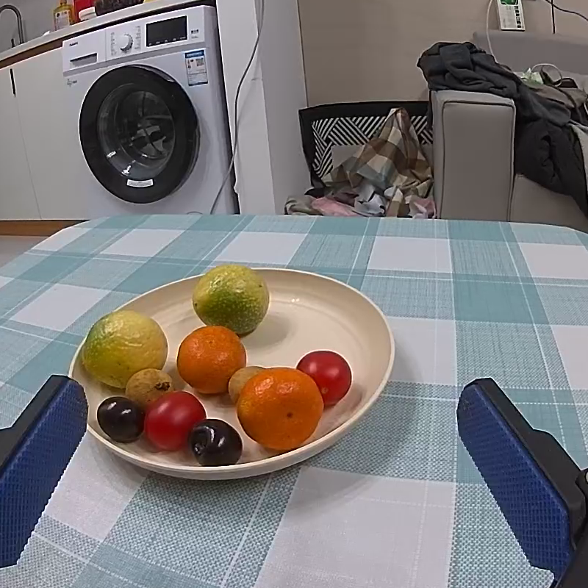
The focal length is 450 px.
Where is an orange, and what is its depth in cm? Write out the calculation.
Position in the image: (281, 405)
Edges: (241, 391), (318, 424)
Size in pixels = sqrt((318 - 241)^2 + (424 - 391)^2) = 84 px
Actual size ≈ 4.0 cm
Distance = focal length * actual size / size in pixels = 450 * 4.0 / 84 = 21.4 cm
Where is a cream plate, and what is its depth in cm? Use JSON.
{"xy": [314, 312], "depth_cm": 32.1}
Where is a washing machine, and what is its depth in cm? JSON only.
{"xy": [142, 80], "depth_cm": 130.4}
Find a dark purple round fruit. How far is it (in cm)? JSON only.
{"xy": [216, 445], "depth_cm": 19.4}
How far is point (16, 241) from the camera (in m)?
1.922
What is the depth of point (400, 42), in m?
1.533
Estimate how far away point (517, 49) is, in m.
1.310
